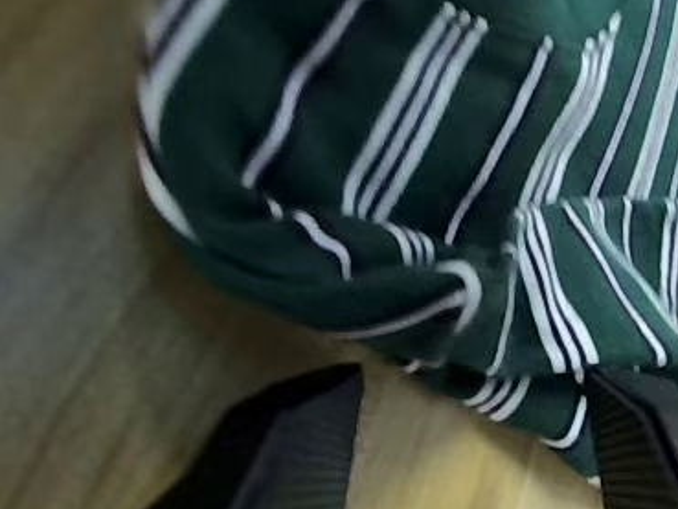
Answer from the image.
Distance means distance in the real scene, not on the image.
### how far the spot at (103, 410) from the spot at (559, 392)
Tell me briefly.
Close to 9.4 centimetres.

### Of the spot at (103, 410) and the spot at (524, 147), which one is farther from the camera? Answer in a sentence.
I think the spot at (524, 147).

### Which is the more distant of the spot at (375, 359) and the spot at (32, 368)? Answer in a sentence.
It's the spot at (375, 359).

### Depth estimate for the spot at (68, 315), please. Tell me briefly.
About 8.8 centimetres from the camera.

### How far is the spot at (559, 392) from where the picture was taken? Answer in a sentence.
That's 12.2 centimetres.

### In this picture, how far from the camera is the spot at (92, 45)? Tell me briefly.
10.0 centimetres.

